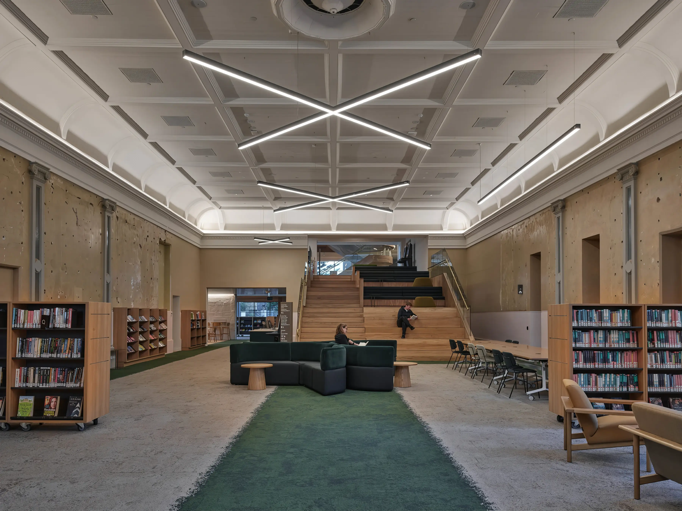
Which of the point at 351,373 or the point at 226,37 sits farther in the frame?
the point at 351,373

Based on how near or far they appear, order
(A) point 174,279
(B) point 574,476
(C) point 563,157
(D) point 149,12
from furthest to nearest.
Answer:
(A) point 174,279 → (C) point 563,157 → (D) point 149,12 → (B) point 574,476

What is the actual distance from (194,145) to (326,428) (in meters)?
9.84

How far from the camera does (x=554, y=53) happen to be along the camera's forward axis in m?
8.83

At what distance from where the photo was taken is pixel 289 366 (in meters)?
10.5

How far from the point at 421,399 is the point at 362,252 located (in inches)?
936

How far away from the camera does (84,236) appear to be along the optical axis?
40.9 ft

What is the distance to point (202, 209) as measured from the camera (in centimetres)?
2314

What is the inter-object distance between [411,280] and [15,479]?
20.0 m

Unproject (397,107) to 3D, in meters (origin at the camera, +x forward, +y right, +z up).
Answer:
(11.34, 1.25, 3.28)

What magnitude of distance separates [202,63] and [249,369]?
624 cm

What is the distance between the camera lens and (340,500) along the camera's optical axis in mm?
4246

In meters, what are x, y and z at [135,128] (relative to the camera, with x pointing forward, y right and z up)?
(12.49, -5.00, 3.11)

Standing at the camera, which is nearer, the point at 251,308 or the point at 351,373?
the point at 351,373

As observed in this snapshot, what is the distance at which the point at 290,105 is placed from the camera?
1107 cm

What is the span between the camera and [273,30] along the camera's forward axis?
8.18 m

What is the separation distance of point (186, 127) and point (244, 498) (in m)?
10.2

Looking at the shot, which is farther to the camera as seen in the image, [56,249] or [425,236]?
[425,236]

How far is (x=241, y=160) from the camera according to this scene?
50.6ft

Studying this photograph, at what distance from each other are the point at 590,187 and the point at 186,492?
11237 millimetres

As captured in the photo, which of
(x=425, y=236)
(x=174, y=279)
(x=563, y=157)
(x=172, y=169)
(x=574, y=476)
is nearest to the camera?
(x=574, y=476)

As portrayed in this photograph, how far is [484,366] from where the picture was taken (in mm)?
12664

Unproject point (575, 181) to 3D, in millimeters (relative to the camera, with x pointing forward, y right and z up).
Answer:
(12859, 5885, 1857)
